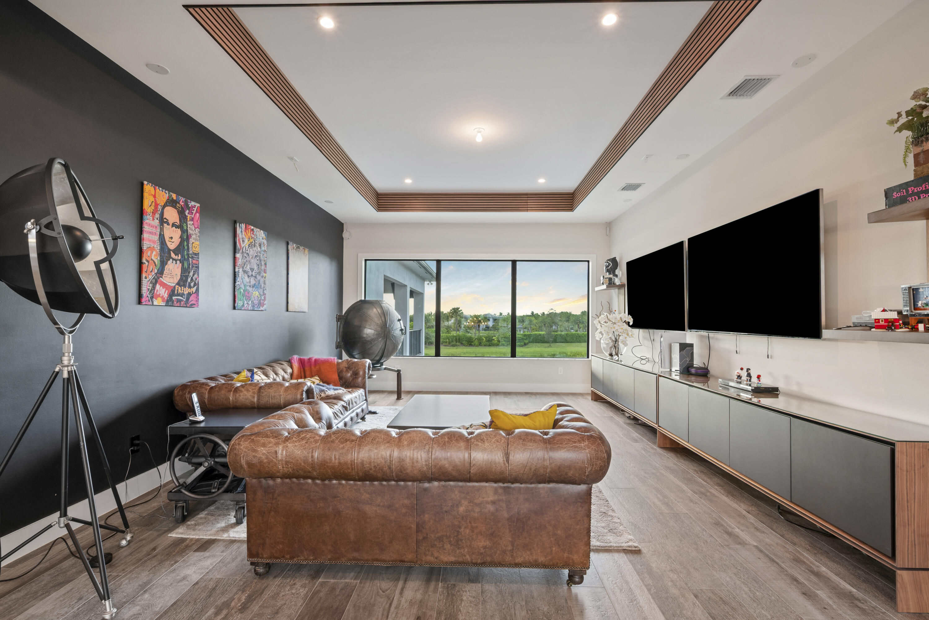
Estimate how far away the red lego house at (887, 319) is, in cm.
224.4
